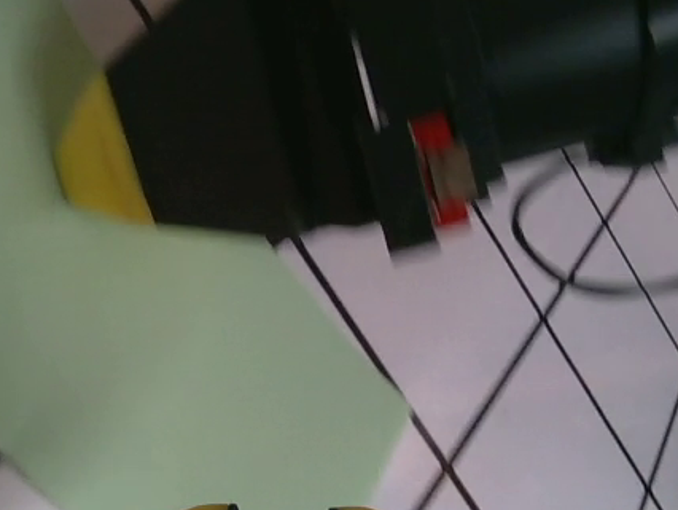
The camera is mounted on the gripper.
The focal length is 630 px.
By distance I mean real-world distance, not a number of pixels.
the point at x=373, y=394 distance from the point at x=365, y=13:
13.7 cm.
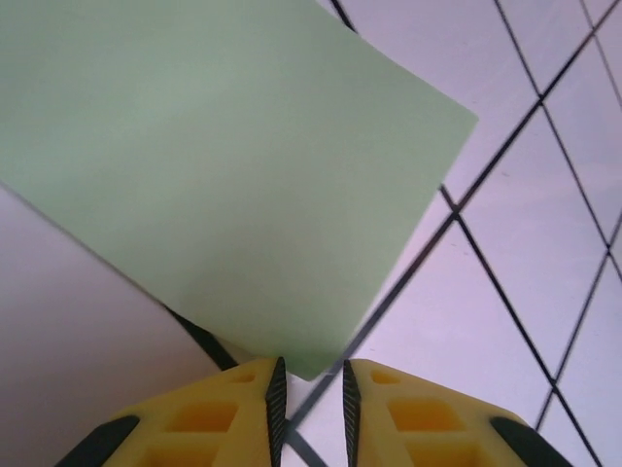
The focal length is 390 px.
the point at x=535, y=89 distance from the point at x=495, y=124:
4.7 cm.
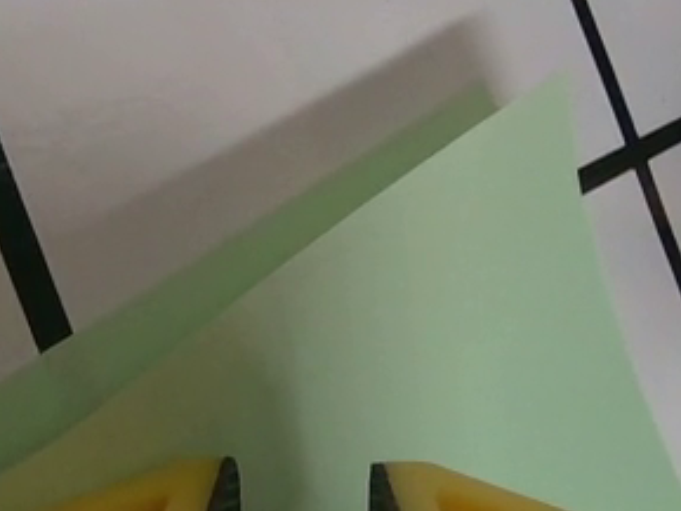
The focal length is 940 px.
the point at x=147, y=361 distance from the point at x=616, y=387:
7.5 cm.
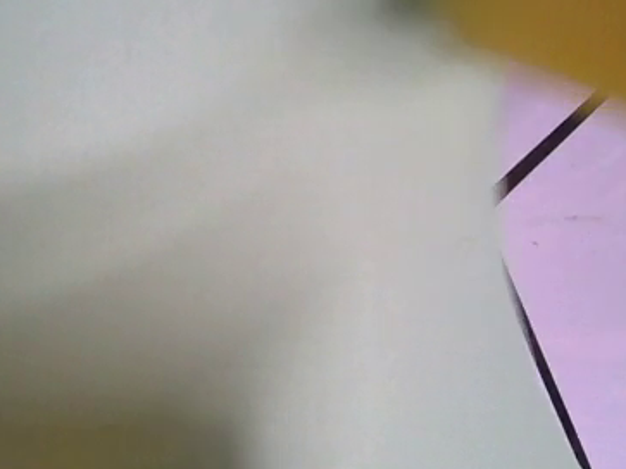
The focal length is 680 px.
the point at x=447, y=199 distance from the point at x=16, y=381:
9.3 cm.
